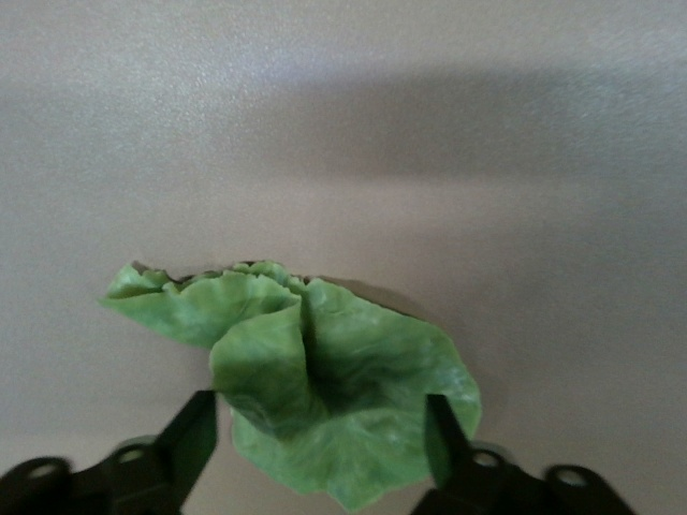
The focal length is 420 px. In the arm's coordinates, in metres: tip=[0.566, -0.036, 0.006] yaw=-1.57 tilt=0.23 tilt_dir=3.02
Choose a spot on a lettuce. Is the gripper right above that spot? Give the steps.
Lettuce: pixel (325, 372)
Where the gripper would land: (320, 419)
Gap right in the picture: about 0.004 m
Gap up in the picture: about 0.025 m
Picture right, in the arm's axes = (cos(yaw), sin(yaw)) = (cos(-1.57), sin(-1.57)) = (0.001, -1.000)
Picture up, in the arm's axes = (-sin(yaw), cos(yaw)) = (1.000, 0.001)
Move = gap right * picture right + gap up * picture up = 0.004 * (0.001, -1.000) + 0.025 * (1.000, 0.001) = (0.025, -0.004) m
New position = tip + move = (0.566, -0.036) + (0.025, -0.004) = (0.591, -0.040) m
Distance to move = sqrt(0.025^2 + (-0.004)^2) = 0.025 m
Lined up (within 0.02 m)? 0.025 >= 0.02, so no
